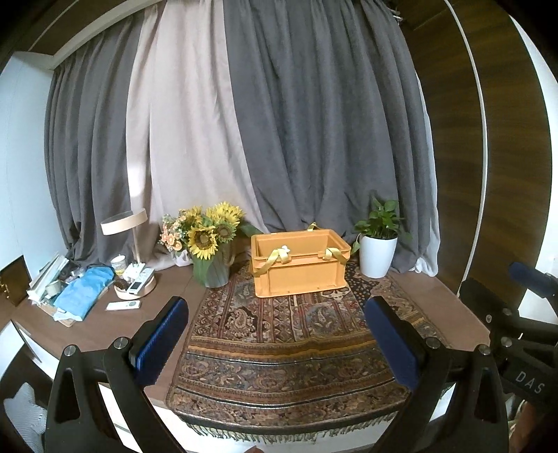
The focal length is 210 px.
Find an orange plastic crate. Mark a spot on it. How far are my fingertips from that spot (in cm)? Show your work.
Where the fingertips would meet: at (276, 292), depth ≈ 13.1 cm
Orange plastic crate: at (300, 266), depth ≈ 62.0 cm
Ahead = object depth - fingertip depth = 62.0 - 13.1 = 48.9 cm
Right of the fingertips ≈ 6.9 cm
Down from the fingertips ≈ 5.3 cm
Straight-line distance = √(ahead² + right² + down²) = √(48.9² + 6.9² + 5.3²) = 49.7 cm
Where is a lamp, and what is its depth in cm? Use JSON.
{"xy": [125, 223], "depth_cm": 55.0}
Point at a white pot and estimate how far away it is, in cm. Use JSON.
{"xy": [378, 249], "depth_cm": 65.4}
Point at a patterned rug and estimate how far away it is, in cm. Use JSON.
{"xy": [286, 348], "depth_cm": 44.9}
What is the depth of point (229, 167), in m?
0.706
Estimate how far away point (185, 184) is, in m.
0.712
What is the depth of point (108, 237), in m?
0.754
